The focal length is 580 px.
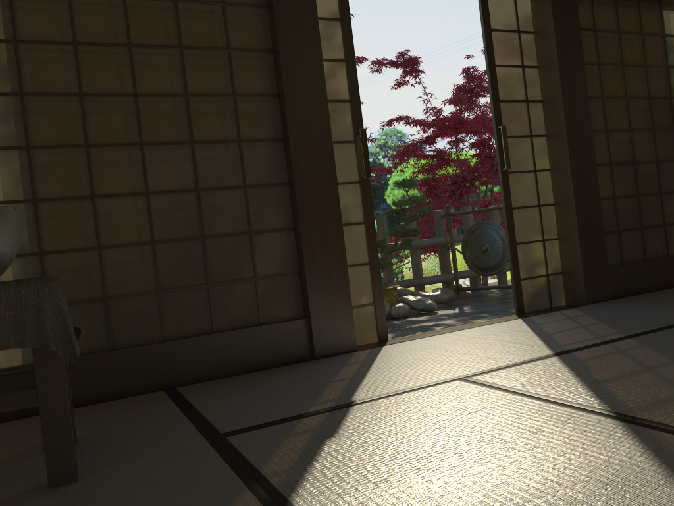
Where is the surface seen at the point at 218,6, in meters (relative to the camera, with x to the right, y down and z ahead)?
(-0.64, -1.33, 3.15)

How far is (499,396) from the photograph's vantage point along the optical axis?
2.02 m

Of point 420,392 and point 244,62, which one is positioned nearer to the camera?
point 420,392

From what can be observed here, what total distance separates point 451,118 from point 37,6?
594 cm

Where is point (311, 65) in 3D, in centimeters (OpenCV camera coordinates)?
(-15, -105, 326)

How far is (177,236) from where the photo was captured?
9.85ft

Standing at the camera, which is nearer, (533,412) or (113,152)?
(533,412)

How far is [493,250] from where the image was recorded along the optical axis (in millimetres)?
6077

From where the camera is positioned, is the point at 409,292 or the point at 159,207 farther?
the point at 409,292

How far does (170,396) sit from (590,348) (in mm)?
1904

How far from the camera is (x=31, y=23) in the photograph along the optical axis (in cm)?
277

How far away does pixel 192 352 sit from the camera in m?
2.96

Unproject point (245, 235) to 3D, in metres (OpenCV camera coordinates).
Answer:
(-0.49, -0.09, 3.15)

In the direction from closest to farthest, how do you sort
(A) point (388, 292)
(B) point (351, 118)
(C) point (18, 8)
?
(C) point (18, 8), (B) point (351, 118), (A) point (388, 292)

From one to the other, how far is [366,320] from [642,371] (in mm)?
1703

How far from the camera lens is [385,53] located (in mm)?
10567

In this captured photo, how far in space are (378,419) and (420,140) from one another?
7328 millimetres

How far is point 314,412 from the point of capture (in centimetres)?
210

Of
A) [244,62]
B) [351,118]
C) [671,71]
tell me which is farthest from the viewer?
[671,71]

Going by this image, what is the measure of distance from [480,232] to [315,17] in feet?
11.5

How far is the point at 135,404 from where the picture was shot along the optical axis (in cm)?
257

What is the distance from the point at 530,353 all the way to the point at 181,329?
171 cm

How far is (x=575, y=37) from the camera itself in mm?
4117
